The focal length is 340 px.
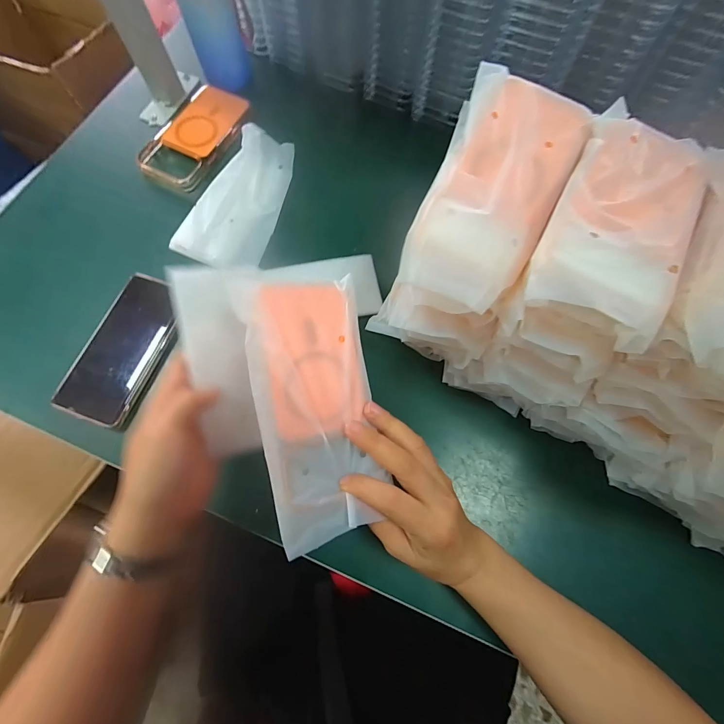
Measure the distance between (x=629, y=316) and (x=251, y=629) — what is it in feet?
1.81

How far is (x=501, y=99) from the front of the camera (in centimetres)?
26.2

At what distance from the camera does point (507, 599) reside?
0.899 ft

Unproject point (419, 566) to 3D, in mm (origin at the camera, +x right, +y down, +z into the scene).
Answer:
(43, 153, 258)

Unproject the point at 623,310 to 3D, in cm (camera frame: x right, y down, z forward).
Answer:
(14.3, -2.8, 18.8)

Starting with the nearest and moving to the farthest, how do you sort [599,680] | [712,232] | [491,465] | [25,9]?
[712,232] → [599,680] → [491,465] → [25,9]

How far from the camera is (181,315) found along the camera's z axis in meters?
0.28

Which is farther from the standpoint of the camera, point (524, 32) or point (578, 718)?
point (524, 32)

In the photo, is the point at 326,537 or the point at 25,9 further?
the point at 25,9

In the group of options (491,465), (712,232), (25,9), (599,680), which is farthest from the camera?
(25,9)

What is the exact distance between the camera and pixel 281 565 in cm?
50.1

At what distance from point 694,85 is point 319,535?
56.2 centimetres

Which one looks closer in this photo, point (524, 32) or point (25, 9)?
point (524, 32)

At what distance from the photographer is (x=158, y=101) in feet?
1.57

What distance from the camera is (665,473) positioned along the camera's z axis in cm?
27.3

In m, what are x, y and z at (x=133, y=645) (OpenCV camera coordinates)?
(-0.172, 0.213, 0.259)

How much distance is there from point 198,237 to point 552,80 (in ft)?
1.42

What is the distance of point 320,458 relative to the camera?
0.804 feet

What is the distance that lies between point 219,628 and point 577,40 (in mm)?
788

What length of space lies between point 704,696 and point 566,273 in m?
0.54

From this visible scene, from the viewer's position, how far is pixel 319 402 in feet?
0.82

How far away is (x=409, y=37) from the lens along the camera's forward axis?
1.343 feet

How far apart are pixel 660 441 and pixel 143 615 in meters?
0.42
